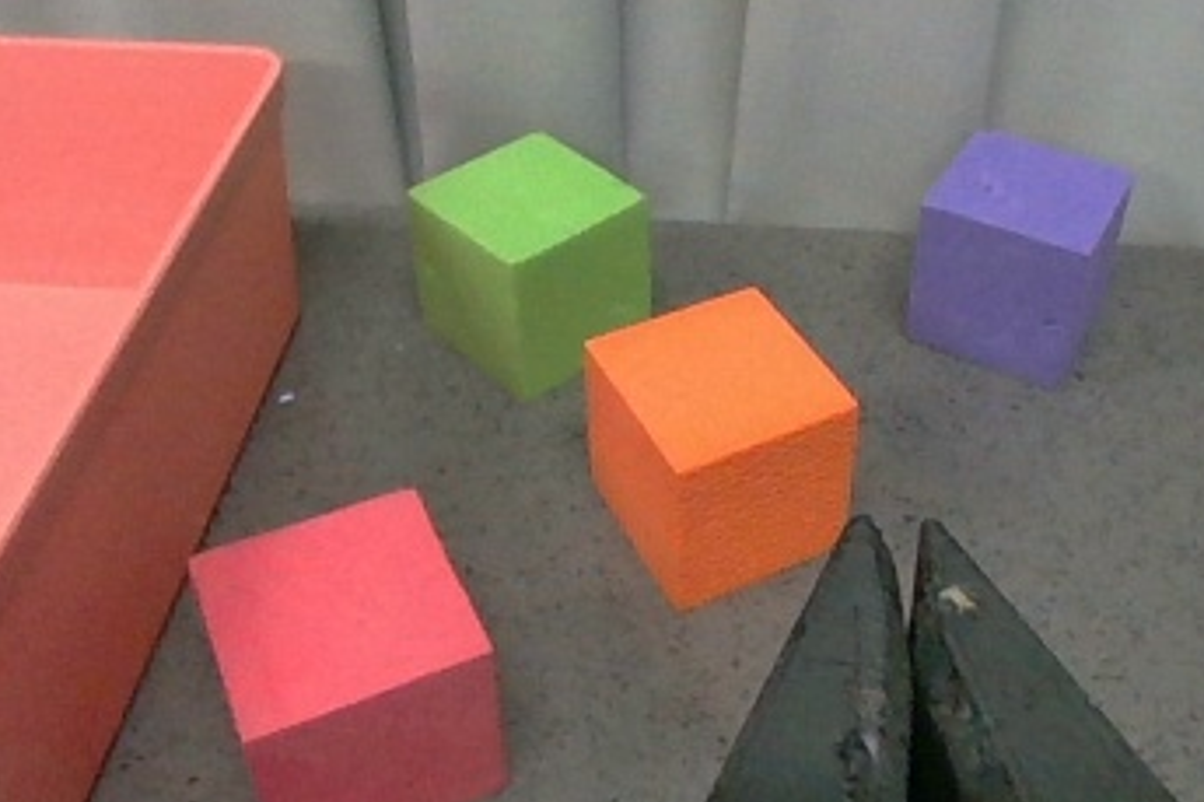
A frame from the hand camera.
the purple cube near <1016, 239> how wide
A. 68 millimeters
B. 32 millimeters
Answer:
A
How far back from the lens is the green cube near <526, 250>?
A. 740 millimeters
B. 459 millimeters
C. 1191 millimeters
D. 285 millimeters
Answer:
B
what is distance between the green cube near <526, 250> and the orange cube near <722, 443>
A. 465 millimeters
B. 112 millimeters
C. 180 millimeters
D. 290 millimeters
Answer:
B
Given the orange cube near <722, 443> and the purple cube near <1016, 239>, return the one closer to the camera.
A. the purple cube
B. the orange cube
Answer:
B
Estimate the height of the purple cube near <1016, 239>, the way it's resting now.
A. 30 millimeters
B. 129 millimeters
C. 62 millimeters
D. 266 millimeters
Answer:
C
